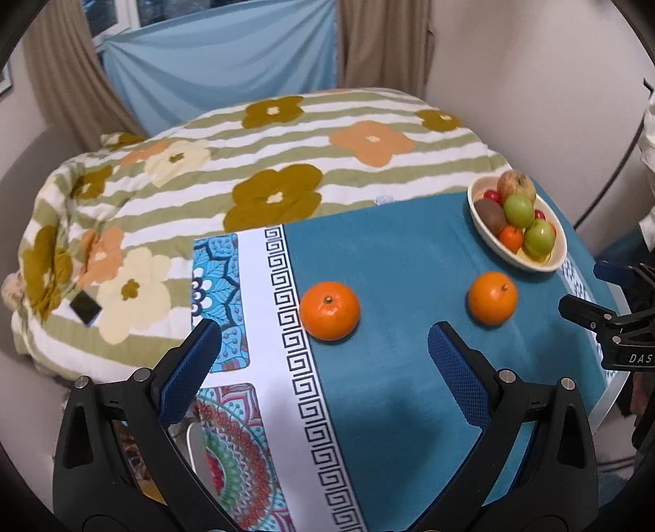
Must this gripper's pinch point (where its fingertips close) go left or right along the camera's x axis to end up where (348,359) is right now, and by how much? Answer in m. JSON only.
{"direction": "right", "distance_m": 0.022}

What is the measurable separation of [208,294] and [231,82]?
1348 mm

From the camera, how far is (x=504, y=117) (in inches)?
30.77

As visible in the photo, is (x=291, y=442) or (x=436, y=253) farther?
(x=436, y=253)

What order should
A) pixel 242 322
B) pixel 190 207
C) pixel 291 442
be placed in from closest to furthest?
1. pixel 291 442
2. pixel 242 322
3. pixel 190 207

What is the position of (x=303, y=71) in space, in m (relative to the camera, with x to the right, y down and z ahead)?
(-0.133, -1.036, 1.192)

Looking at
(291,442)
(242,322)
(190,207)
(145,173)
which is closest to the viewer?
(291,442)

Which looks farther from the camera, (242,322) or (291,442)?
(242,322)

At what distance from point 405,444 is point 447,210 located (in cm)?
31.7

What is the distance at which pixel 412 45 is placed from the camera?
3.387 ft

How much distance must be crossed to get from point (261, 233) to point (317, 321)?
161mm

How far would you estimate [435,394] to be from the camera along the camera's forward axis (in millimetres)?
201

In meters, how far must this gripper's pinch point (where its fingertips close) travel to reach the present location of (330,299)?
0.093

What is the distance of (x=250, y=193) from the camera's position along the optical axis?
2.151 feet

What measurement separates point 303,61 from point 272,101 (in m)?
0.453

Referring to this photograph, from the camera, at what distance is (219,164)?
2.467ft

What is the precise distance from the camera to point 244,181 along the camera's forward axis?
26.96 inches

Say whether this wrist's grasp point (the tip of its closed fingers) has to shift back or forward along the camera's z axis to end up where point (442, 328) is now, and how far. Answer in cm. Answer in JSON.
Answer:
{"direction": "back", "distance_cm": 3.4}

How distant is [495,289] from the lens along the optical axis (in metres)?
0.216

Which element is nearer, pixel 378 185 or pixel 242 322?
pixel 242 322

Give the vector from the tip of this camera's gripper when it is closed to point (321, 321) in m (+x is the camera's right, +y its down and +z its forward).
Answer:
(-0.004, 0.028, 0.086)

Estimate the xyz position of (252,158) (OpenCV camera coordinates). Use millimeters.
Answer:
(-240, -297, 756)

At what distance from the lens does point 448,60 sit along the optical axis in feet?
3.033

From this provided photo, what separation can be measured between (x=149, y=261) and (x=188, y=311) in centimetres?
21.9

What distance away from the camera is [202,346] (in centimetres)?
8.6

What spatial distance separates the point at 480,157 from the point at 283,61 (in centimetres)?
113.6

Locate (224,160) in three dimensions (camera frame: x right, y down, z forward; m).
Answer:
(-0.344, -0.301, 0.762)
